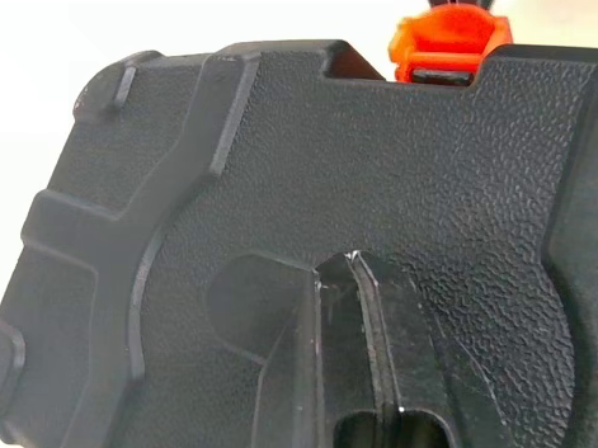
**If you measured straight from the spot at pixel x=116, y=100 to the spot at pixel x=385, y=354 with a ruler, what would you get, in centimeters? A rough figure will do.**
12 centimeters

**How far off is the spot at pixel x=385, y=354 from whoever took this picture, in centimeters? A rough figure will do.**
7 centimeters

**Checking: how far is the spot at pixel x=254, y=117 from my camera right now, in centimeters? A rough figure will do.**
12 centimeters

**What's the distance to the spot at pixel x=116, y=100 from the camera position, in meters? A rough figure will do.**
0.15 meters

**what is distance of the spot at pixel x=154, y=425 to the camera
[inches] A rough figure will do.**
4 inches

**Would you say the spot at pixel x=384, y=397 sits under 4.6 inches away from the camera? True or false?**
True

